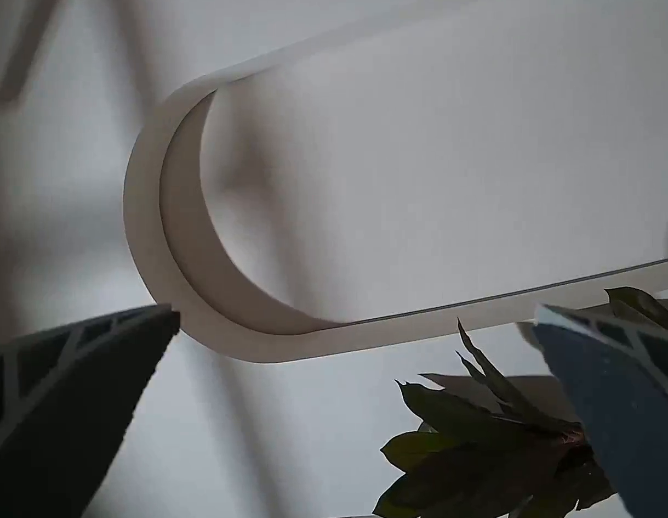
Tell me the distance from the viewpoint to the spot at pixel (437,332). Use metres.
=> 1.368 metres, roughly.
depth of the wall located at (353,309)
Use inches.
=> Estimated at 63.4 inches.
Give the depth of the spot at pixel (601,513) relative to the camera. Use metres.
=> 1.512 metres or so.
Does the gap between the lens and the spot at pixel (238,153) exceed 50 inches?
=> Yes
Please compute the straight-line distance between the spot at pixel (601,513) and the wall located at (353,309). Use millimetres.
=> They're about 935 millimetres apart.
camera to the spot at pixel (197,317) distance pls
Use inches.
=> Roughly 65.4 inches.
